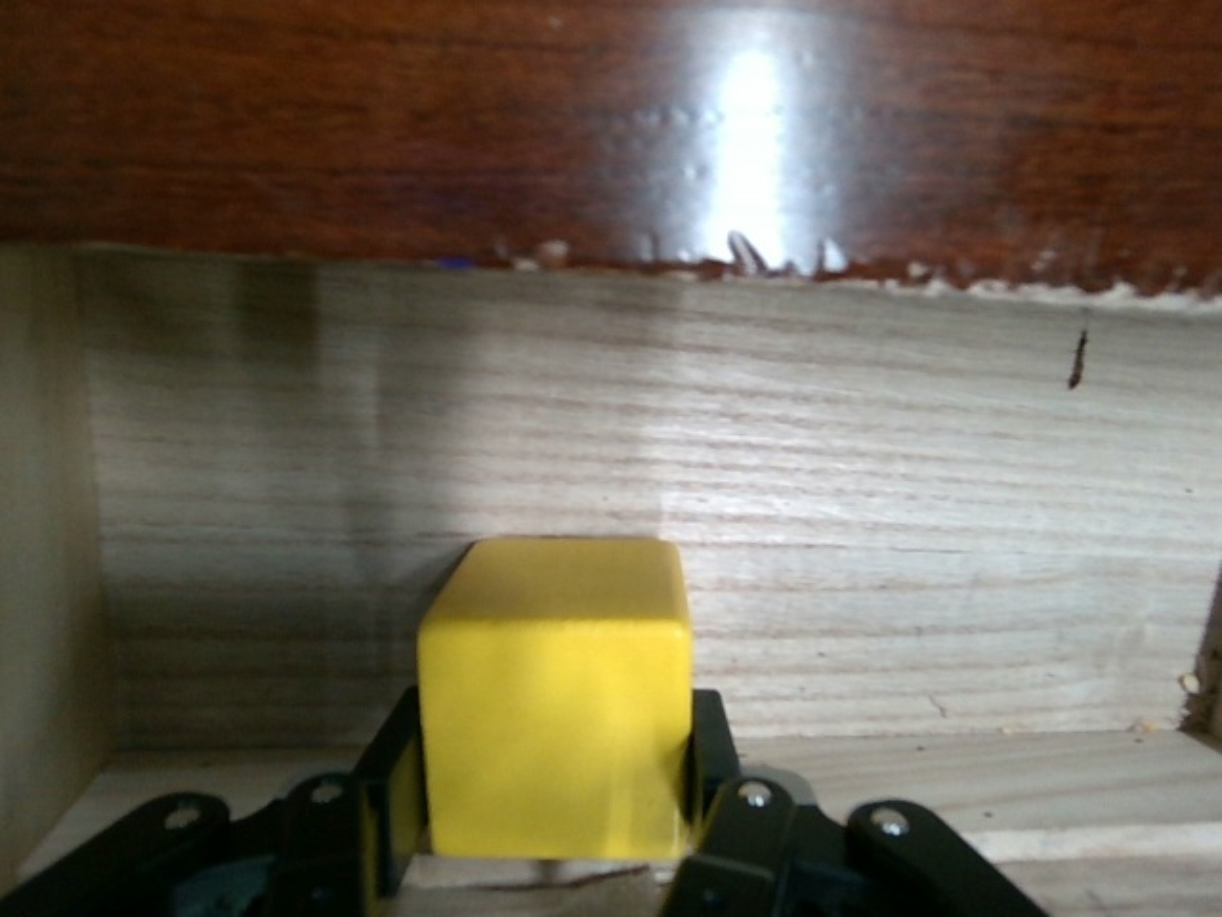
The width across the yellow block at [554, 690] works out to 4.8 centimeters.
